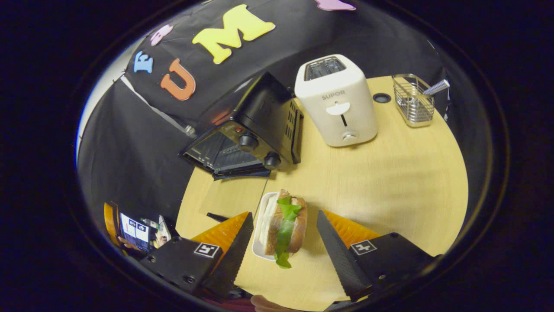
<question>Estimate depth: the sandwich at (285, 225). No need to be exact.</question>
<answer>Estimated at 0.13 m.</answer>
<question>Is it the white toaster at (337, 102) or the oven at (255, 125) that's farther from the camera?</question>
<answer>The oven is further.</answer>
<question>What distance separates point (309, 203) from the camera? No need to be exact.</question>
<answer>Depth: 0.25 m.</answer>
<question>Which one is less deep in the scene, point (191, 101) or point (247, 98)?</question>
<answer>Point (247, 98), I think.</answer>
<question>Point (310, 84) is how far from the camera? No need to be exact.</question>
<answer>The depth is 0.19 m.</answer>
<question>Could you check if point (257, 88) is closer to the camera than 0.4 m? Yes or no?</question>
<answer>Yes.</answer>
<question>how far the white toaster at (337, 102) from the oven at (255, 125)
No need to be exact.</question>
<answer>Roughly 0.14 m in a straight line.</answer>
<question>How far off is point (253, 74) from whoever took this picture? No need to be exact.</question>
<answer>Point (253, 74) sits about 0.52 m away.</answer>
